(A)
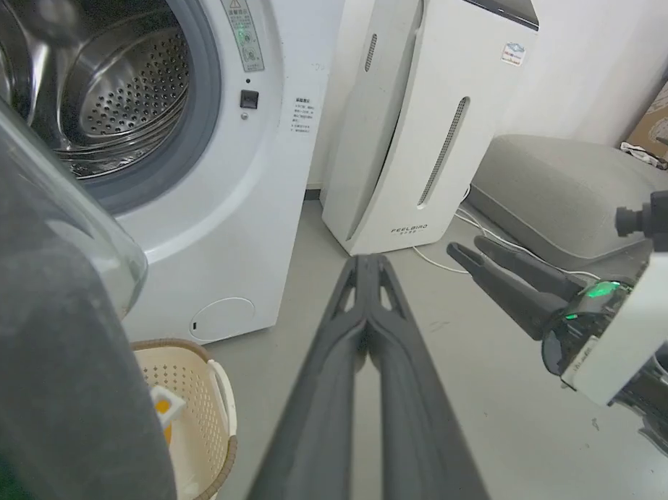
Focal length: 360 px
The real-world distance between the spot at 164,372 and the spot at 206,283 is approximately 14.4 centimeters.
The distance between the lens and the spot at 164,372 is 56.0 centimeters.
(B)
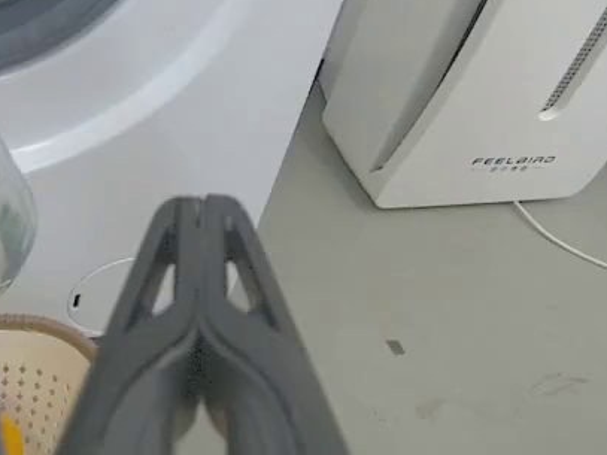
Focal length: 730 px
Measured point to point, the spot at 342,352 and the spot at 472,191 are 35.7 centimeters apart.
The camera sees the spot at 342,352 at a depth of 83.8 centimeters.
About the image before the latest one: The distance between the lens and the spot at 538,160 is 111.9 centimeters.
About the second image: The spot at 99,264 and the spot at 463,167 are 56.5 centimeters apart.
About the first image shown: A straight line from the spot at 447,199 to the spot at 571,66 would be 78.9 centimeters long.
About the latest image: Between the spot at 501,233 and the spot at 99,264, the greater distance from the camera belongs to the spot at 501,233.
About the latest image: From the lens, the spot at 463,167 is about 102.0 centimeters away.
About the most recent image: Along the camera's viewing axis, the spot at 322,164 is 108.2 centimeters out.
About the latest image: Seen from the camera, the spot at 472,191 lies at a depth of 106.9 centimeters.
